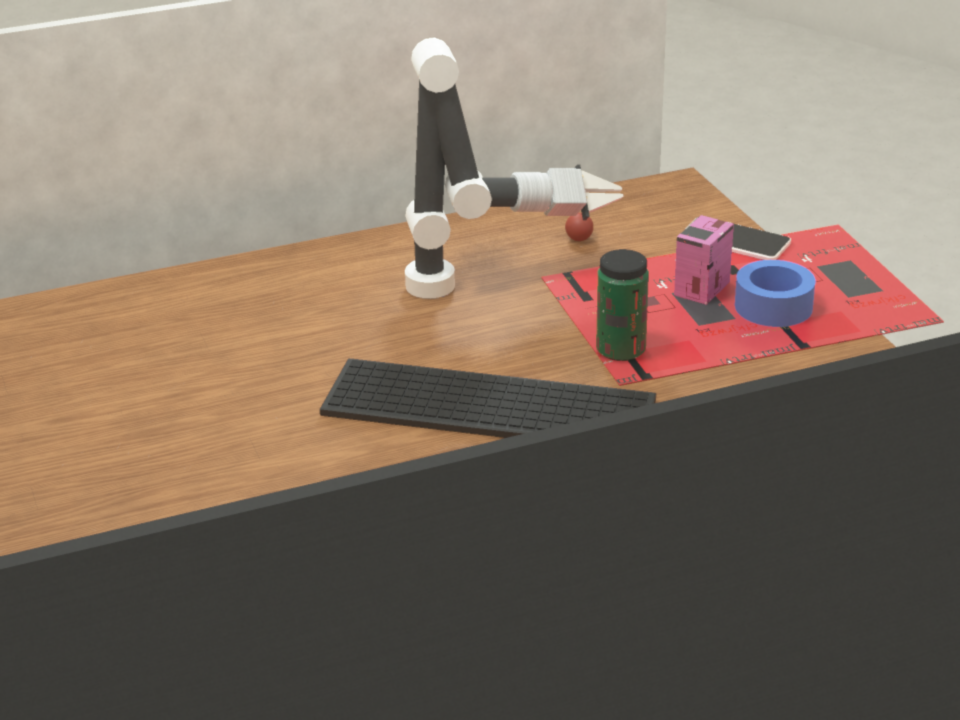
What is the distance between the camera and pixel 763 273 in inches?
98.53

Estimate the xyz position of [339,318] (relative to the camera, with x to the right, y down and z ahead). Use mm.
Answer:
(-206, -61, 2492)

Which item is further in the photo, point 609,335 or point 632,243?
point 632,243

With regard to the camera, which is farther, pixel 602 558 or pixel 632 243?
pixel 632 243

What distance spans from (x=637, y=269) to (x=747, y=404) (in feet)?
1.661

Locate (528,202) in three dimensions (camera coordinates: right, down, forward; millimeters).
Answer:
(71, -229, 2469)

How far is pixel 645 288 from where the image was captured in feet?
7.621

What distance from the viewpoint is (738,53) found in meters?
5.534

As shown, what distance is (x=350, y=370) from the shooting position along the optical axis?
2.340m

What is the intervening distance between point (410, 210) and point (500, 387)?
356mm

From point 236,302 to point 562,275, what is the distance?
0.493 m

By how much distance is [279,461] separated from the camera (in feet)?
7.183

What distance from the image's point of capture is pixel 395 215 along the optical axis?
2907 mm

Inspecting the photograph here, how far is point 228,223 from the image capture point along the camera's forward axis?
2.800 metres

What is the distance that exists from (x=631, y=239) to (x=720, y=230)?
0.747 feet

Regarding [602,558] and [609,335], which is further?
[609,335]

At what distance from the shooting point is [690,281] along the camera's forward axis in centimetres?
249.7
